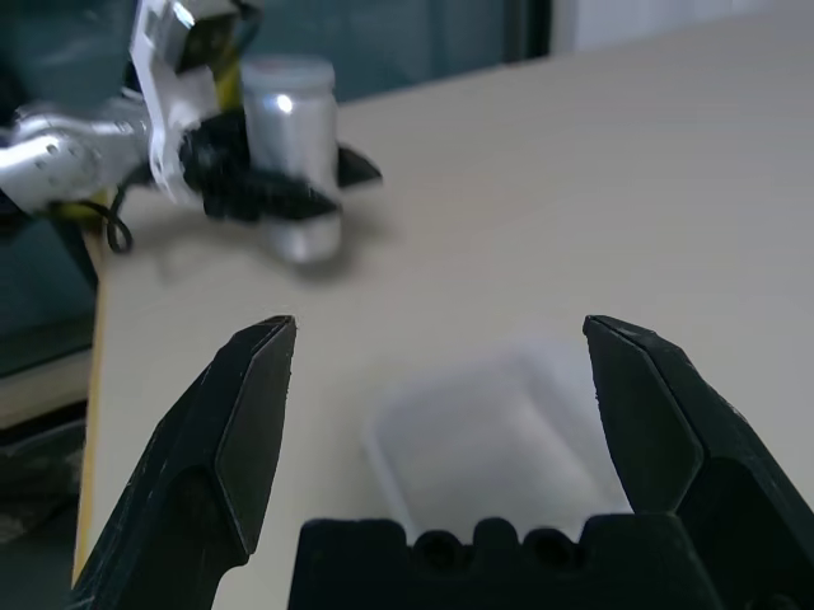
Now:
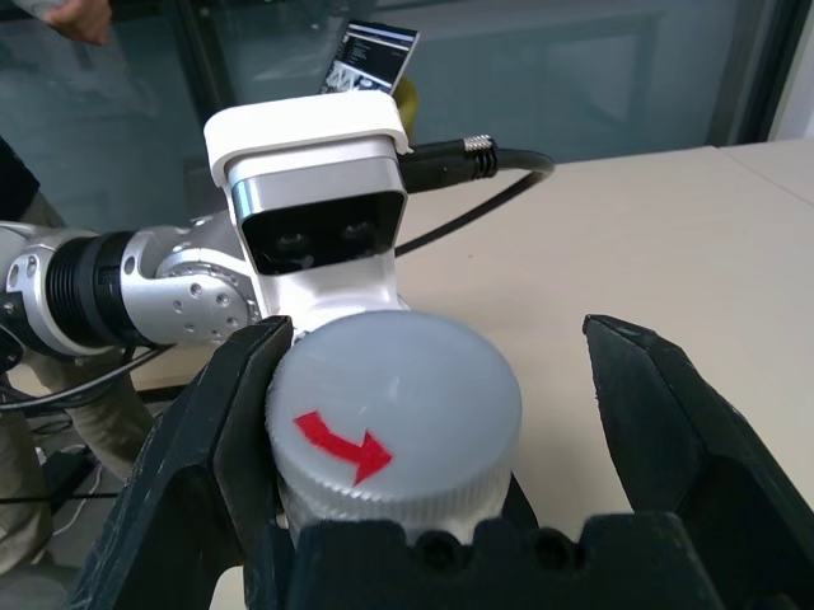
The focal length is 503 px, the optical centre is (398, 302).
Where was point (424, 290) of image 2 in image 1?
hidden
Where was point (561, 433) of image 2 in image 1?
[432, 259]
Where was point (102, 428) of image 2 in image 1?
out of view
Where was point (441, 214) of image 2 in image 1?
hidden
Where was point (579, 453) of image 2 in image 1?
[449, 266]
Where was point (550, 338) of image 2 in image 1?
[405, 206]
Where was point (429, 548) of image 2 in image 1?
on the gripper
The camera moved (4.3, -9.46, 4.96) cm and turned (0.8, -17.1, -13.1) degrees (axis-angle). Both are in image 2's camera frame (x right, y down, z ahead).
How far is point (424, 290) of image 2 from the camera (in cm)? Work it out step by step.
Match in image 1: hidden, so can't triangulate
Depth by eye ≈ 48.3 cm
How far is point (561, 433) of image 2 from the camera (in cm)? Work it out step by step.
Match in image 1: (432, 259)
Lens distortion: small
Without the rotation = (432, 259) rotated by (-0.8, 17.1, 13.1) degrees = (598, 291)
Disparity in y = 291 - 433 = -142 px
Pixels from centre = 291 - 302 = -11 px
Depth = (focal length * move down - pixels from centre * move ahead) / disparity = (503 * (-9.46) - (-11) * 4.96) / (-142) = (-4758.38 - (-54.56)) / (-142) = -4703.82 / (-142) = 33.1 cm
